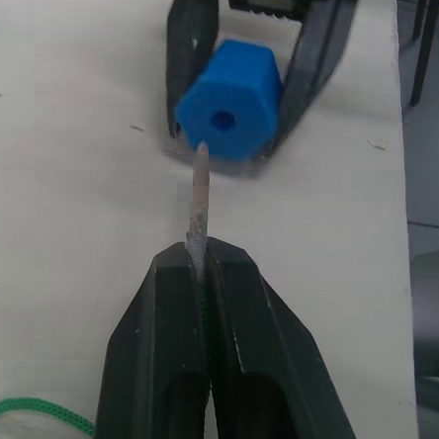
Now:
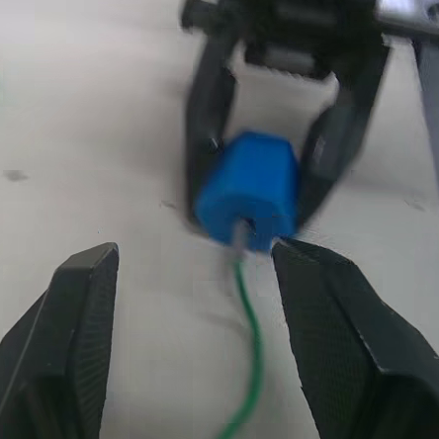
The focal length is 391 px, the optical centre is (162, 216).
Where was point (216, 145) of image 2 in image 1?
moved
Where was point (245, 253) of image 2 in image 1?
moved
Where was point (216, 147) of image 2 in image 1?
moved
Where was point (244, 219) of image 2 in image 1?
moved
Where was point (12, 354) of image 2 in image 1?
on the gripper
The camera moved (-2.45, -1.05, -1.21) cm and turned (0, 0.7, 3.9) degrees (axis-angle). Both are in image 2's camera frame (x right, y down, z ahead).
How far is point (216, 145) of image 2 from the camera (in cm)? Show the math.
Match in image 1: it moved, so can't triangulate
Depth by eye ≈ 13.3 cm
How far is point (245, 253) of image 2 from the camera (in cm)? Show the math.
Match in image 1: it moved, so can't triangulate
Depth by eye ≈ 13.3 cm
